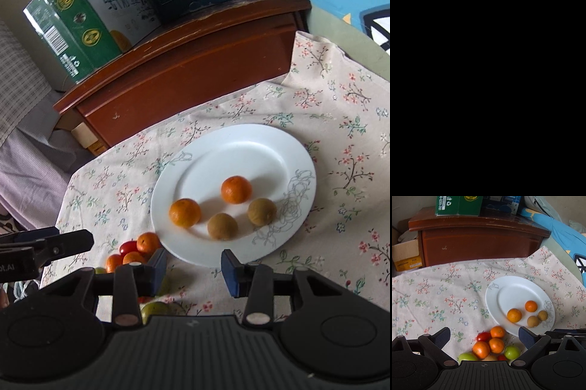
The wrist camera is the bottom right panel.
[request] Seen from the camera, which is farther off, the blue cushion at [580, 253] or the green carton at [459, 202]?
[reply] the blue cushion
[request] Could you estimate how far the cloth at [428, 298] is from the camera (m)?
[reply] 0.274m or so.
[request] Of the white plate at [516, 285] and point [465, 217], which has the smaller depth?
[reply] That's point [465, 217].
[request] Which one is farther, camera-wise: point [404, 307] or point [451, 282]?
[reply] I think point [451, 282].
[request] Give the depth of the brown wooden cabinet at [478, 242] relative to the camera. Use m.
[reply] Roughly 0.347m.
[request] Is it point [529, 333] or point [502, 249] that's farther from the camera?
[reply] Point [502, 249], by depth.
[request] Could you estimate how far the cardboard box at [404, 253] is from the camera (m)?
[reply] Estimated at 0.361m.
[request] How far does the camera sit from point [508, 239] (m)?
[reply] Depth: 0.379m.
